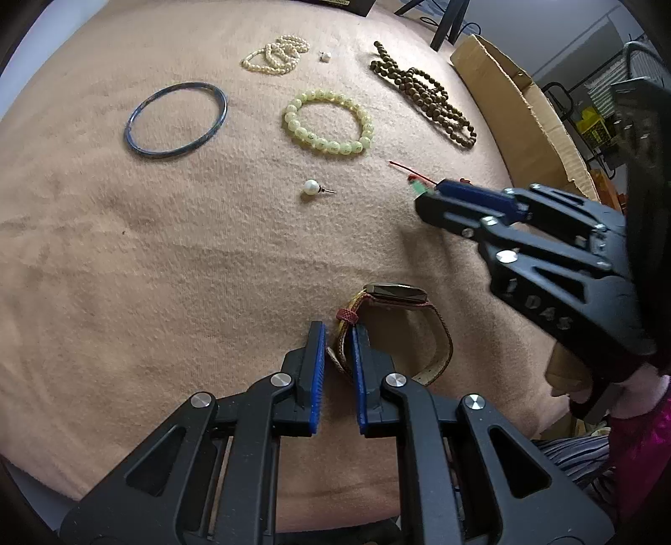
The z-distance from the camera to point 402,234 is 0.151 m.
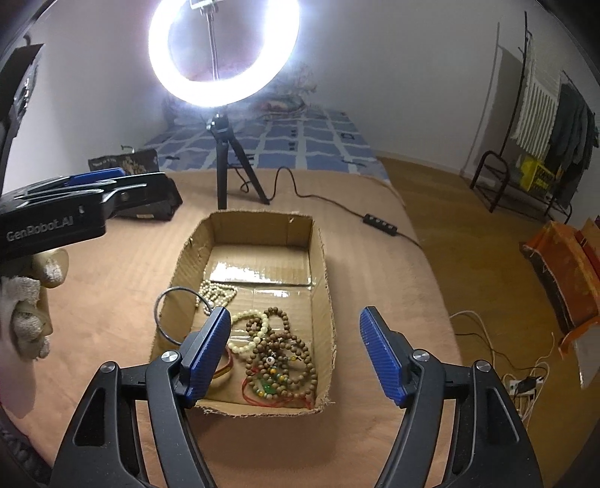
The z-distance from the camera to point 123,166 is 0.343 m.
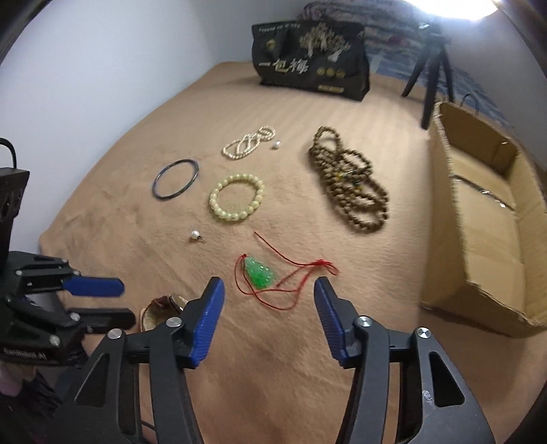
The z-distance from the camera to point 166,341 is 0.071 m.
